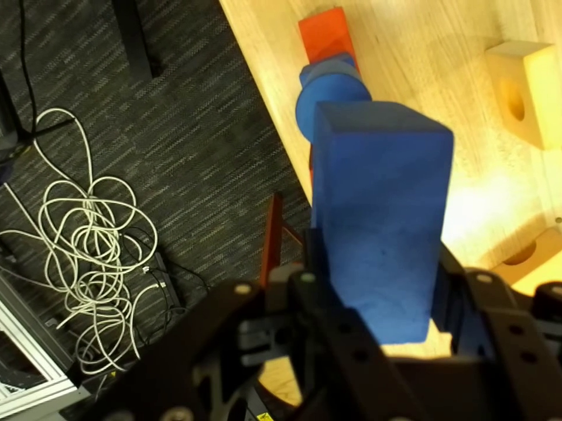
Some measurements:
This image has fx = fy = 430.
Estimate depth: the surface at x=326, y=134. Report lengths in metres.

approximately 0.146 metres

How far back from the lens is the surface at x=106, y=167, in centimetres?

approximately 148.5 centimetres

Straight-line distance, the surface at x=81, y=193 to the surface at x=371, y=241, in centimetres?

approximately 155.8 centimetres

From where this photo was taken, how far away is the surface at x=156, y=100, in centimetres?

approximately 138.9 centimetres

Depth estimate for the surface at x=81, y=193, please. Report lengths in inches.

approximately 59.9 inches

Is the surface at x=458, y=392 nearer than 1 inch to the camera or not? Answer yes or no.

no

